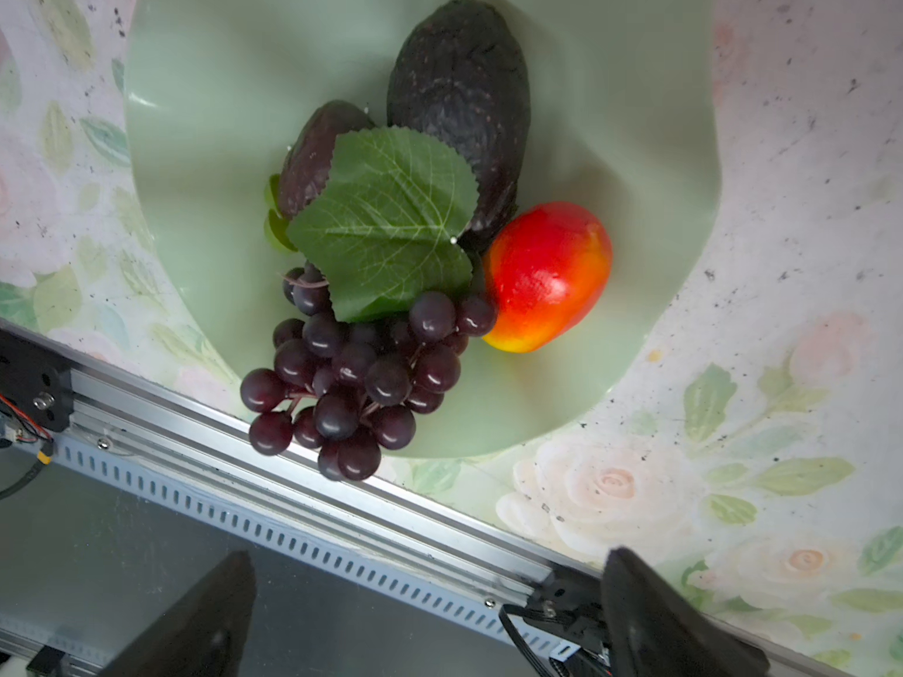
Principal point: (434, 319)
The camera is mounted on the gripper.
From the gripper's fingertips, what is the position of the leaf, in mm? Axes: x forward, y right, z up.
(63, -15, 98)
